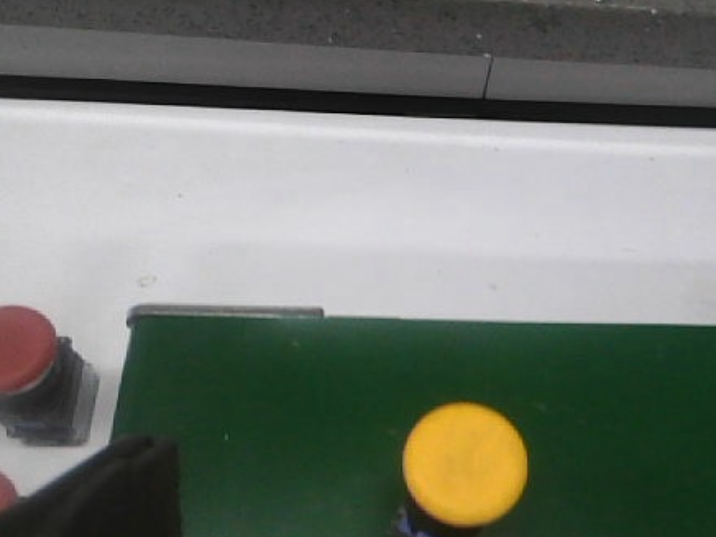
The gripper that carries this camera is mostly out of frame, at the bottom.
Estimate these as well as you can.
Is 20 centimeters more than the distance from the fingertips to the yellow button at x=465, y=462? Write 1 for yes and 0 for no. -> 1
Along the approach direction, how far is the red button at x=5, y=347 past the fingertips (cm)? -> ~19.6 centimeters.
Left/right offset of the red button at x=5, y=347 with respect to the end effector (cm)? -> Left 17.2 centimeters.
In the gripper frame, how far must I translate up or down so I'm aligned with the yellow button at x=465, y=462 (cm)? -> Down 6.3 centimeters.
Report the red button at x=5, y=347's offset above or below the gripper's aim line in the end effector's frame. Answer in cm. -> Down 5.6 centimeters.
